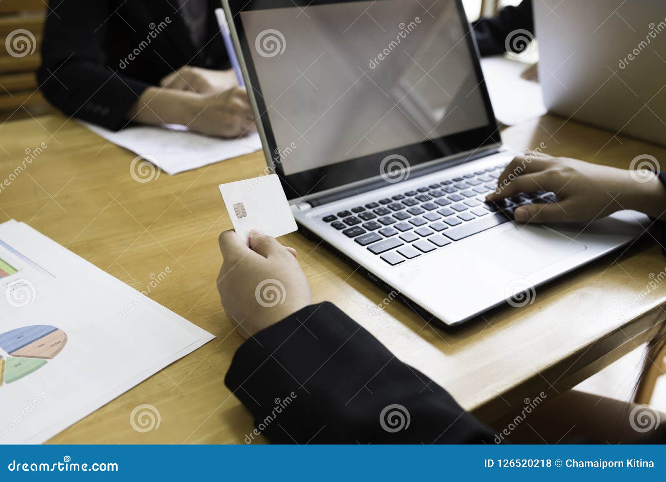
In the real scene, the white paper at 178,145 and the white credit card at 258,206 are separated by 34 cm, point to point.
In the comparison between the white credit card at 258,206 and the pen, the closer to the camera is the white credit card.
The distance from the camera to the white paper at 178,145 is 98 cm.
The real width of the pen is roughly 1 cm.
